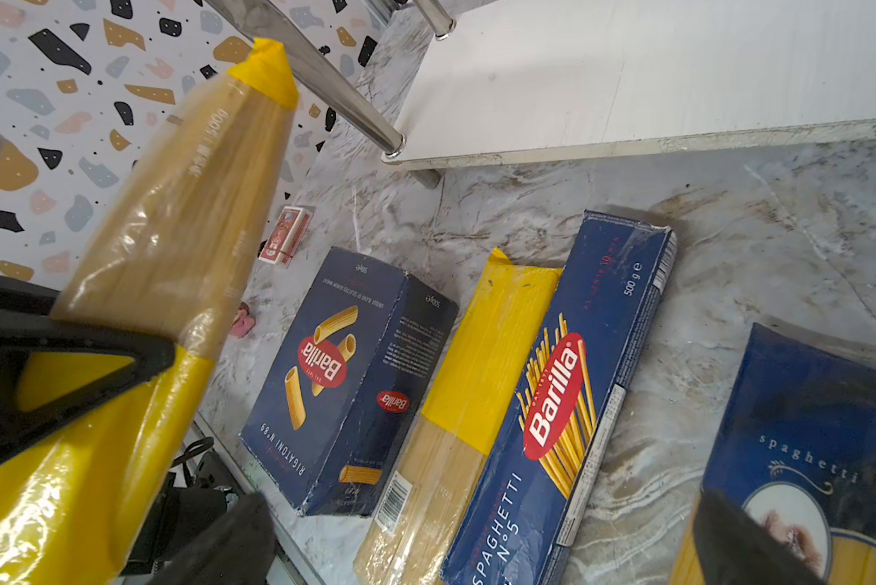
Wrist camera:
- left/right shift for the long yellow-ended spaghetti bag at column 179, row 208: Left: 14.6 cm.
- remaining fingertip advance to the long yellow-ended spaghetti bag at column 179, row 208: 13.0 cm.
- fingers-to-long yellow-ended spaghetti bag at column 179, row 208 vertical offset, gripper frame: Up: 2.1 cm.
